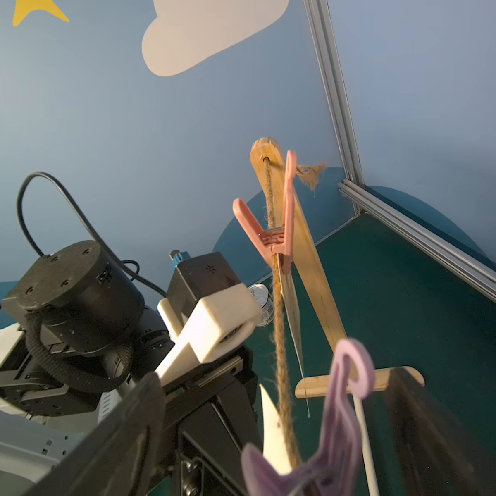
<question>quick check: the purple clothespin at <330, 470> left or right of the tool tip</question>
<answer>Horizontally, the purple clothespin at <330, 470> is offset from the gripper to the right.</answer>
<question>How far left or right of the fingertips is the pink clothespin at <277, 245>? (Unit: centimeters)</question>
<answer>The off-center distance of the pink clothespin at <277, 245> from the gripper centerline is 0.4 cm to the right.</answer>
